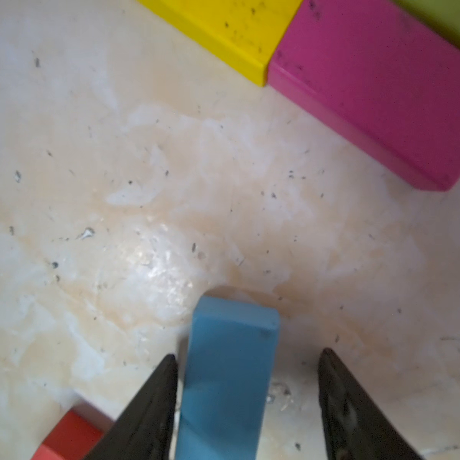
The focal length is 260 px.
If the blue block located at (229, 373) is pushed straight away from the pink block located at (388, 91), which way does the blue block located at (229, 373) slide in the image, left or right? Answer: left
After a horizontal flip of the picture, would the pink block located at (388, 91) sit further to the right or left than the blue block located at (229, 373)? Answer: left
